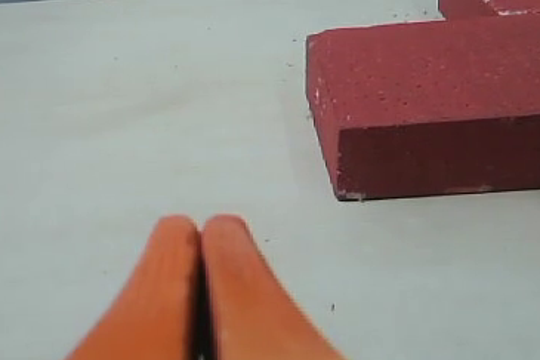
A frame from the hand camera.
Straight-line distance, gripper fingertips to the brick at (475, 104)? Answer in centimeters.
31.9

